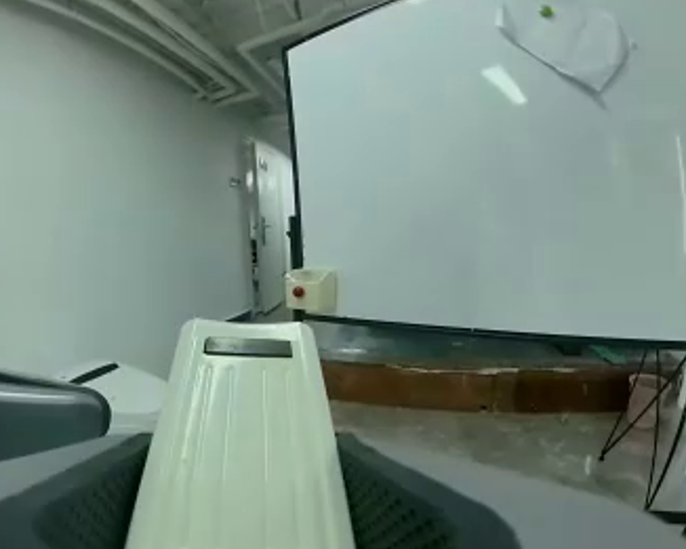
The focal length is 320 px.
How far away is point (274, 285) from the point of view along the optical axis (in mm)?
4006

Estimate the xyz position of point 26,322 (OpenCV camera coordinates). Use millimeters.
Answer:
(-1588, 260, 1099)

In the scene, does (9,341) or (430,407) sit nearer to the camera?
(9,341)

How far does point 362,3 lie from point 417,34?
69.14 inches

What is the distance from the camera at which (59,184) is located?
130.1 centimetres

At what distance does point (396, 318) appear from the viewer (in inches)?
35.18

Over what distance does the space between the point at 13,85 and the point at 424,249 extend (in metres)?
2.104

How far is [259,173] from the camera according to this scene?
3.660m

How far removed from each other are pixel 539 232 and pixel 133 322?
224.8 cm

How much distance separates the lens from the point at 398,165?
0.850 meters

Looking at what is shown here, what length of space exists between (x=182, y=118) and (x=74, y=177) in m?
1.270

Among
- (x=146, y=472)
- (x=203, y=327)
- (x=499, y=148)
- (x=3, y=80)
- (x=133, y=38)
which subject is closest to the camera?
(x=146, y=472)

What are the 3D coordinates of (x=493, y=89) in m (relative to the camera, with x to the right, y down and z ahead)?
(0.383, -0.434, 0.723)

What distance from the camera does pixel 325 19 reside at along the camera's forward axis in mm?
2002

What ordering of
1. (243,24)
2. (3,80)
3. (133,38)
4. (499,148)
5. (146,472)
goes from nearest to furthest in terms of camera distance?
(146,472), (499,148), (3,80), (133,38), (243,24)

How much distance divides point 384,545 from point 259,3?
2.835m

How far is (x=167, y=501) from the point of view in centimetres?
6.6

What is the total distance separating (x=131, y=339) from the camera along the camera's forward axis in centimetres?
184.8

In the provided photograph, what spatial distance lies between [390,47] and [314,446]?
100.2cm

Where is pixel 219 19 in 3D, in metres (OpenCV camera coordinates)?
(-0.841, -2.063, 2.024)

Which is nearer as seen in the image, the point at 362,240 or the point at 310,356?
the point at 310,356

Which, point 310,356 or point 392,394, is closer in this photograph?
point 310,356

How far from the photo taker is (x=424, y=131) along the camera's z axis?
0.810 metres
